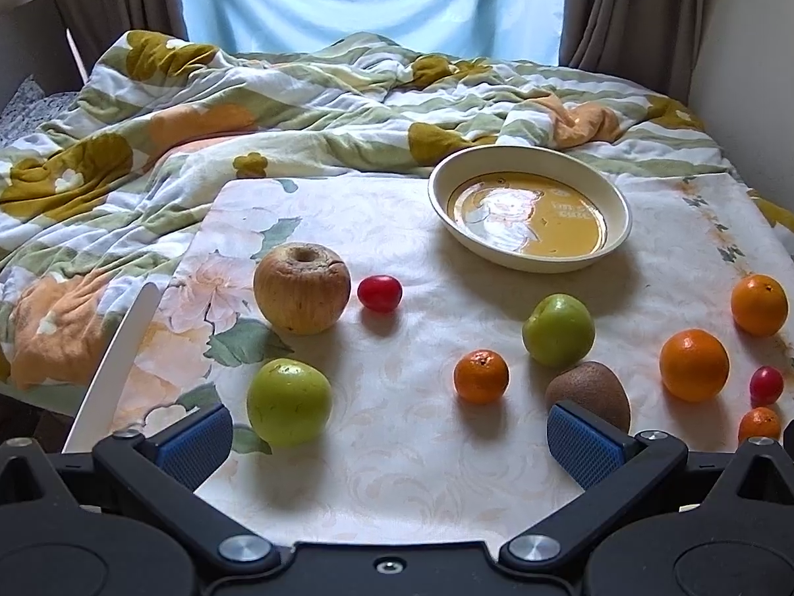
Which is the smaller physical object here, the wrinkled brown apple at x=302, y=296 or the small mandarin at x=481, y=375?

the small mandarin

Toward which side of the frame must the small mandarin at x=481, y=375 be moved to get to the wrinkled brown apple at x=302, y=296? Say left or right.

left

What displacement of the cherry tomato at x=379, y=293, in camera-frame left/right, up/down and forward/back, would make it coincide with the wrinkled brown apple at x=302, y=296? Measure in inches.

left: 2.0 inches, then down: 0.1 inches, then back: 1.7 inches

